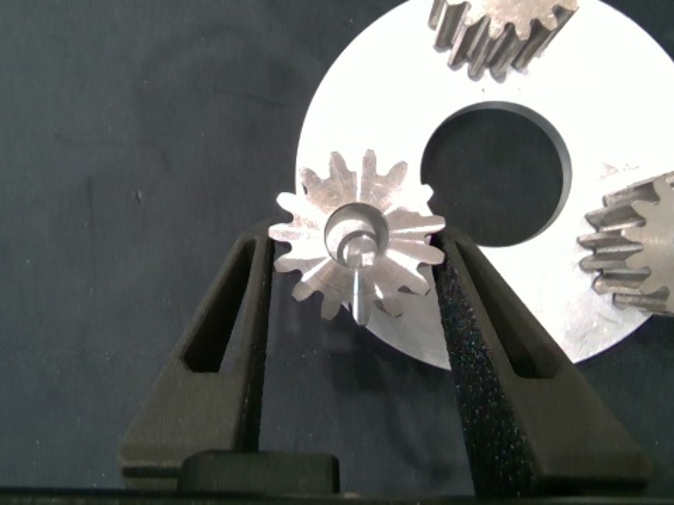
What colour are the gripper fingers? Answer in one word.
Black

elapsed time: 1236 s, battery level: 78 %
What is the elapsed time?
The elapsed time is 1236 s.

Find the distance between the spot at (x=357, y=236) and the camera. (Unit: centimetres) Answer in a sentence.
The scene depth at the spot at (x=357, y=236) is 10.8 cm.

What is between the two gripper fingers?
A metal gear with a hole in its centre is between the gripper fingers.

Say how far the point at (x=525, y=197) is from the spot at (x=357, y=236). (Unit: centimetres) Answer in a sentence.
The actual distance between the point at (x=525, y=197) and the spot at (x=357, y=236) is close to 9.0 cm.

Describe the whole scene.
A dark two-fingered gripper is positioned around a shiny metal gear. Behind it, a round silver plate with a large central hole lies on a dark surface, and two more gears are partly visible on the plate at the edges of the view.

